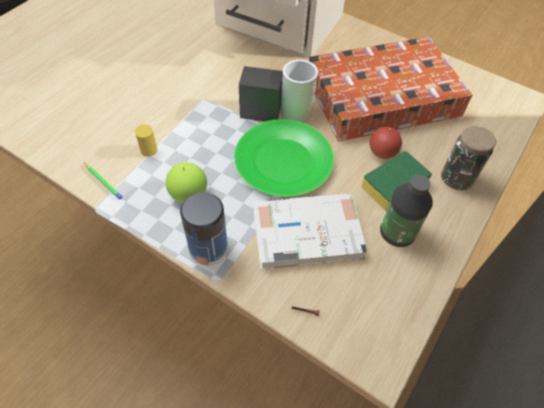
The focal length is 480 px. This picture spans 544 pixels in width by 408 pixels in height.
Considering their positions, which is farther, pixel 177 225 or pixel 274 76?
pixel 274 76

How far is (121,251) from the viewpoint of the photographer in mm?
1779

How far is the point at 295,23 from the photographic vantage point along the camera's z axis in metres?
1.038

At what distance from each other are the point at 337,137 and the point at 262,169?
0.555 ft

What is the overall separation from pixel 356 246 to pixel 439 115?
0.373 metres

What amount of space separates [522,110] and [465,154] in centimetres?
31.0

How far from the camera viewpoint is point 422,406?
1183 mm

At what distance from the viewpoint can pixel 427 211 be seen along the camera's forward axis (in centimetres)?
74.6

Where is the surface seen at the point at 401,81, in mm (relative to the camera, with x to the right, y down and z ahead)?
(264, -250, 976)

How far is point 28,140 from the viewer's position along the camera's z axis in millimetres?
941

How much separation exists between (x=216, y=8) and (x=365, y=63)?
15.19 inches

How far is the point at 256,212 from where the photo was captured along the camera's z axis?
82.8 centimetres

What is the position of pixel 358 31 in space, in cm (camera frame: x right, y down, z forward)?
(21.0, -41.8, 116.5)

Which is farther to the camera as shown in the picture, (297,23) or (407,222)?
(297,23)

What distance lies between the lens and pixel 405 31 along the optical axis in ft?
8.479

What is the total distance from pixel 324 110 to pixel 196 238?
431 millimetres

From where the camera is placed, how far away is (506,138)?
0.976 metres

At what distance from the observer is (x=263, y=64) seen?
1.088 m

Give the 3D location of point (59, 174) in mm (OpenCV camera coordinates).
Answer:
(-397, -55, 895)

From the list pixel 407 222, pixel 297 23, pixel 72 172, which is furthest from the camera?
pixel 297 23

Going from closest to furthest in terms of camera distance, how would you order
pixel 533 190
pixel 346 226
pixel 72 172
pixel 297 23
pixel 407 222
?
pixel 407 222, pixel 346 226, pixel 72 172, pixel 297 23, pixel 533 190

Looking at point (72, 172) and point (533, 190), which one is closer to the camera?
point (72, 172)

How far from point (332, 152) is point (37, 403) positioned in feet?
4.026
